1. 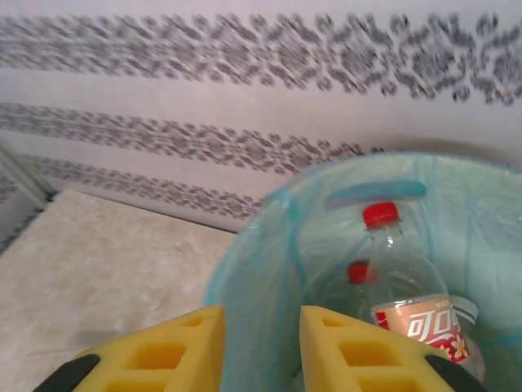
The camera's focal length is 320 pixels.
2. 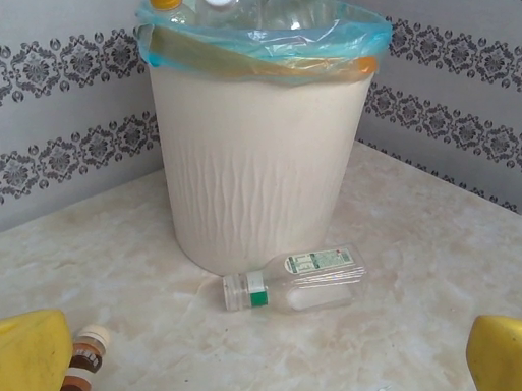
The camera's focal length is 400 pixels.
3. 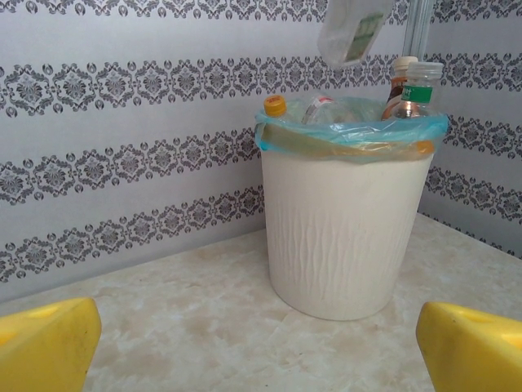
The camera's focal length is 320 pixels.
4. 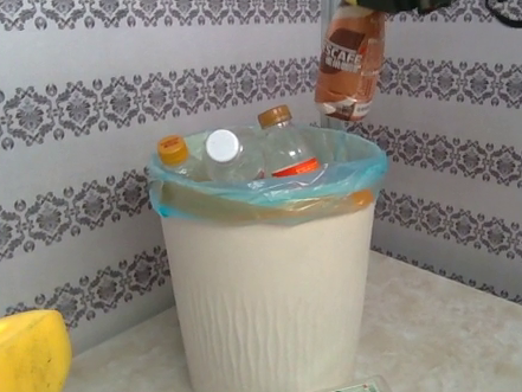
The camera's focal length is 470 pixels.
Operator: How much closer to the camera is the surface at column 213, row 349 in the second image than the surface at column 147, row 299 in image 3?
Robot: 122 mm.
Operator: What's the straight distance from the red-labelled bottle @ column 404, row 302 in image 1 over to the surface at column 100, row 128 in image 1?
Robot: ~485 mm.
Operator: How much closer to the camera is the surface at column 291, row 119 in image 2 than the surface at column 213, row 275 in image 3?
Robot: 241 mm.
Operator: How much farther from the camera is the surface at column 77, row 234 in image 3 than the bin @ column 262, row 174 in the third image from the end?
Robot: 168 mm.
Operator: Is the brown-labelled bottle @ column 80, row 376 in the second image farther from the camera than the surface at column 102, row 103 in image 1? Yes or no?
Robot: No.
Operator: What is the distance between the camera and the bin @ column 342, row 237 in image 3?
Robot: ~424 mm.
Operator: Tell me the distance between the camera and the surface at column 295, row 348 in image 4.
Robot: ~498 mm.
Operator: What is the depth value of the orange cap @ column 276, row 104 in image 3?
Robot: ~445 mm.
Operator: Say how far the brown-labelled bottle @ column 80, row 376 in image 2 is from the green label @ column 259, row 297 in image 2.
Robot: ~190 mm.
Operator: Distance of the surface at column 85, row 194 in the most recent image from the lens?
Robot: ~651 mm.
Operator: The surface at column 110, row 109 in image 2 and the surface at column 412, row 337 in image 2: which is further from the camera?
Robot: The surface at column 110, row 109 in image 2.
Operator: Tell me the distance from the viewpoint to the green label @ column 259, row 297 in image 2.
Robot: ~452 mm.
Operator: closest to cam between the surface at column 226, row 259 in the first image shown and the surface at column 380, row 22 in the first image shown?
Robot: The surface at column 226, row 259 in the first image shown.
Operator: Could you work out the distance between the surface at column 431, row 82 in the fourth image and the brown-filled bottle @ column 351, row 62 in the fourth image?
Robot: ~475 mm.
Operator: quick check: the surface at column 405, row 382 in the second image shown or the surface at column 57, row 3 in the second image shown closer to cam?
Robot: The surface at column 405, row 382 in the second image shown.
